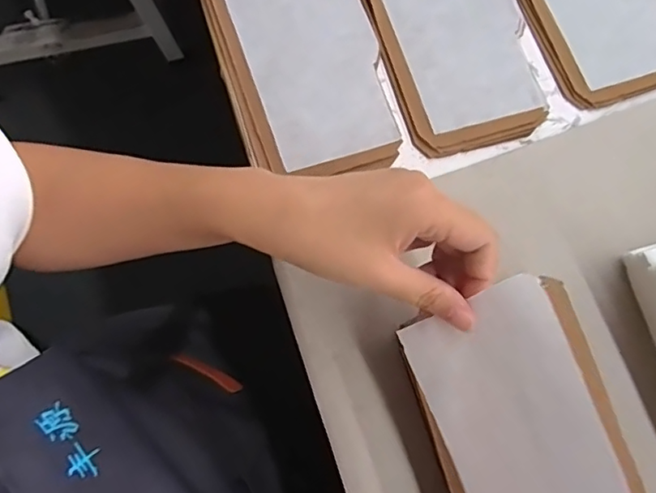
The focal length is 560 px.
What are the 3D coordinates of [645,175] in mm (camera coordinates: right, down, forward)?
(233, -52, 391)

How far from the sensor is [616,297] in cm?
37.3

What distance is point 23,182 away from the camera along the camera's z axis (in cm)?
31.5

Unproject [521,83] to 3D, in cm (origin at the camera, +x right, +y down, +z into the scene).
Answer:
(14.2, -11.9, 39.2)

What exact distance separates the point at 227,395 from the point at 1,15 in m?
1.18

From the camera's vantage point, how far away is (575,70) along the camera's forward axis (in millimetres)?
393

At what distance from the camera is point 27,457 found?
0.850 feet

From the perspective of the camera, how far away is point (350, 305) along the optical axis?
361mm

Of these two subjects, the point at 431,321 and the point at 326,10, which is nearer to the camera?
the point at 431,321

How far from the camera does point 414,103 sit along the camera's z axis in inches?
15.47

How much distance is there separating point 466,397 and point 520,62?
250 mm

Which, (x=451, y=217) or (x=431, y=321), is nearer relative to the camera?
(x=451, y=217)

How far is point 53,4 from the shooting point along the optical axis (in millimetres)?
1138

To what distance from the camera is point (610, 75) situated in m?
0.39

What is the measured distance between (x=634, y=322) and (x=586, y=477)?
0.523ft

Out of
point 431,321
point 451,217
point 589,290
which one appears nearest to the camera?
point 451,217

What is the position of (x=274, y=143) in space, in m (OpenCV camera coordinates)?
(-0.036, -0.073, 0.390)

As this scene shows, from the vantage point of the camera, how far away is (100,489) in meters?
0.28

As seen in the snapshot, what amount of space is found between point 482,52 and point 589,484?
294 millimetres

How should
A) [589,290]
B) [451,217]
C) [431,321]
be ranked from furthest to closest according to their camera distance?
[589,290] → [431,321] → [451,217]

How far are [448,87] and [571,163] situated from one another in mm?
105

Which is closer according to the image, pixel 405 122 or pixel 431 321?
pixel 431 321
